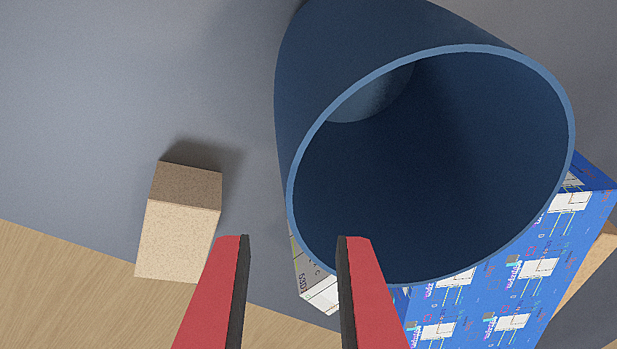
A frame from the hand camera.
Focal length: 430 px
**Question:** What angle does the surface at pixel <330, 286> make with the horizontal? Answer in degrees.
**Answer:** 0

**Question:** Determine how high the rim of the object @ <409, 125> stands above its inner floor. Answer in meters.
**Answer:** 0.119

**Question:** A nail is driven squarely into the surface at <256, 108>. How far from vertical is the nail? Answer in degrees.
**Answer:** 0

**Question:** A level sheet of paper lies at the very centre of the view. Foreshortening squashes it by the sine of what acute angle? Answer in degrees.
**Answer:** 54

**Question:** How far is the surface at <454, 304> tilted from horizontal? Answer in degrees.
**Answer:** 0

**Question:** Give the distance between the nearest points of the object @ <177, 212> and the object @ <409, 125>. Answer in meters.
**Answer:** 0.062

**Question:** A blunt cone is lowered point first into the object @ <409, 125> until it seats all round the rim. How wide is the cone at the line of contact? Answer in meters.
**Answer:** 0.093

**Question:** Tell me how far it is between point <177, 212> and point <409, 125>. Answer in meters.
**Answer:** 0.139

